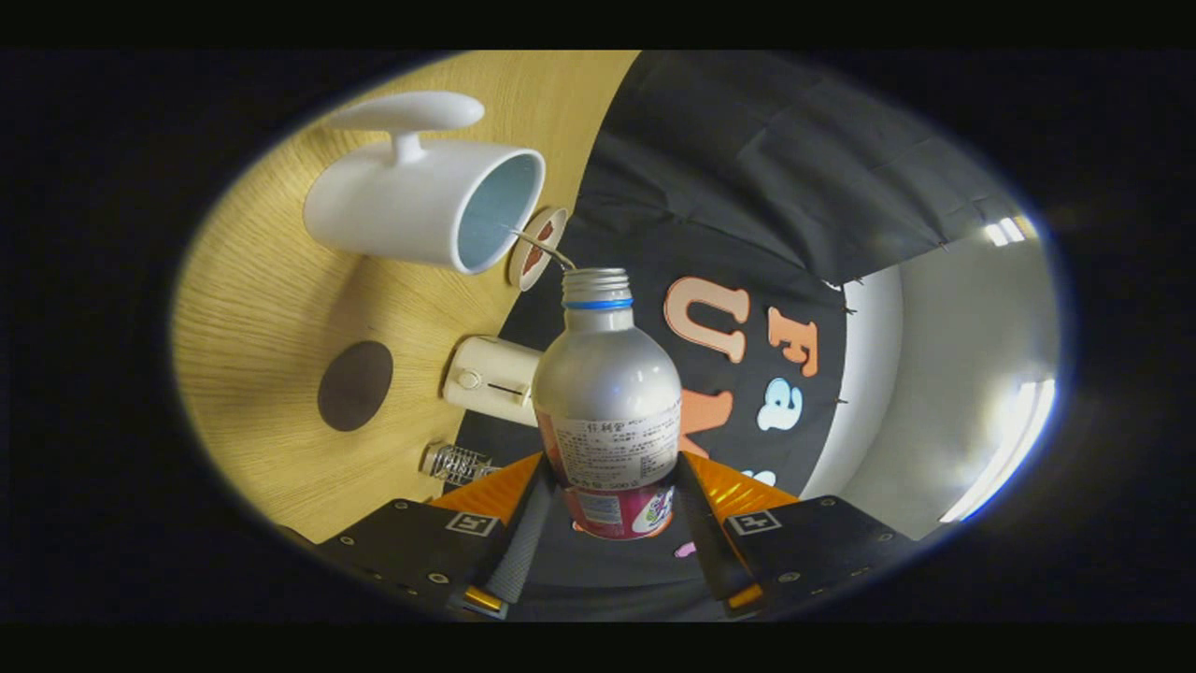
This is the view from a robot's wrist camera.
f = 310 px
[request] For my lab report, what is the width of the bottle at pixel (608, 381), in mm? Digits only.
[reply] 56
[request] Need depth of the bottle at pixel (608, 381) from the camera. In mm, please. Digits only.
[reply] 103
